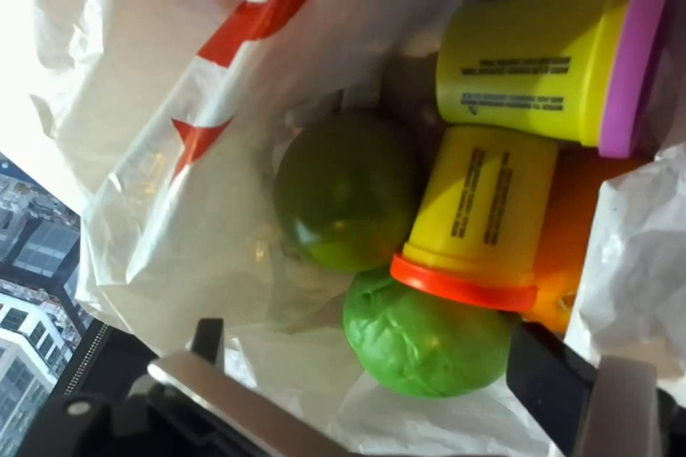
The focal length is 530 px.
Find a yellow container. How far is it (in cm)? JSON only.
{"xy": [464, 262], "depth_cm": 17.7}
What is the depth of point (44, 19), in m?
0.188
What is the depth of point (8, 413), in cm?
395.8
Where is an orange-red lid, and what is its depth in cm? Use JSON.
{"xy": [499, 298], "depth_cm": 17.7}
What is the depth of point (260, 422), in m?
0.092
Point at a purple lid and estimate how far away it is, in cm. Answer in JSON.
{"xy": [634, 60], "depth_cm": 13.2}
